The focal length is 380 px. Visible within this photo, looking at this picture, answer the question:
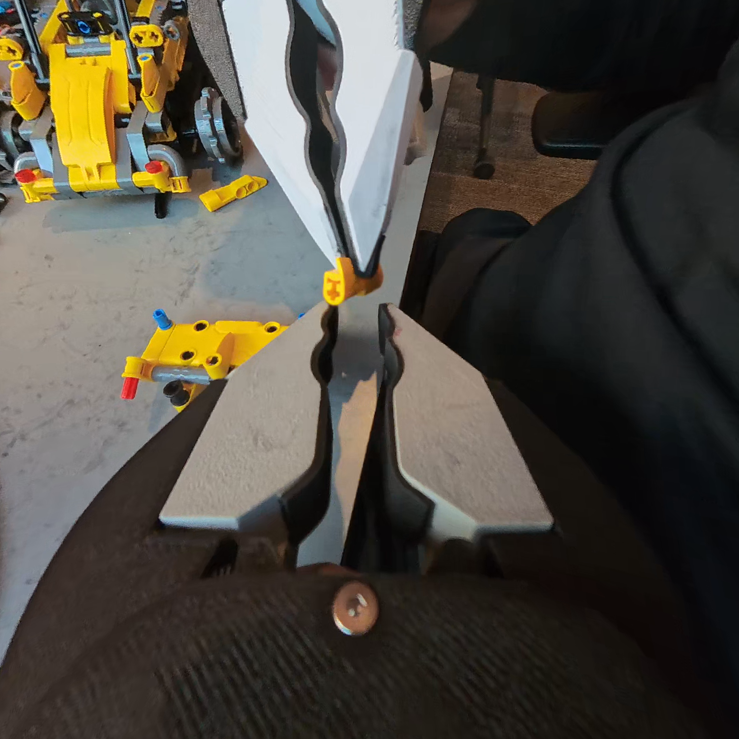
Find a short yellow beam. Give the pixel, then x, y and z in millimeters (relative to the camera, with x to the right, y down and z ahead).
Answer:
(232, 192), at (-79, -103, 211)

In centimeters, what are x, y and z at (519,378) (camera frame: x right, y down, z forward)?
(6.2, 0.3, 16.2)

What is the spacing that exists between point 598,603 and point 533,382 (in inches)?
4.18

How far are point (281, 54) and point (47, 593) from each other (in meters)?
0.147

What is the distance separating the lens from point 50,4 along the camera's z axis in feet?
0.650

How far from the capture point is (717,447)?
10.0 centimetres

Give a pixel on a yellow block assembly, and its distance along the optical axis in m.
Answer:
(195,349), 0.159 m

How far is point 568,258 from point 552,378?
2.03 inches

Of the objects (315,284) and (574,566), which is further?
(315,284)

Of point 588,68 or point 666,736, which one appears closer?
point 666,736

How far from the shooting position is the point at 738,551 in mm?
97

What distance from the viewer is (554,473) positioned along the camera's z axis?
0.075m

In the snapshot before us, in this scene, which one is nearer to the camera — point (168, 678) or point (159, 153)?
point (168, 678)

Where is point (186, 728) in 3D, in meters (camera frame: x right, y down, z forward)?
(-0.019, 0.038, 0.043)

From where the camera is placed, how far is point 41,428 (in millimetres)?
165

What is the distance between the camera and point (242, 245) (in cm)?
20.3

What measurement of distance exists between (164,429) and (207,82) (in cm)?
26.3

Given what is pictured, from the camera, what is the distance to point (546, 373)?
5.87 inches

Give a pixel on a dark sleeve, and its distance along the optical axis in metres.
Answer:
[643,329], 0.119 metres

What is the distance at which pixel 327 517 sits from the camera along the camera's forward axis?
0.154 m
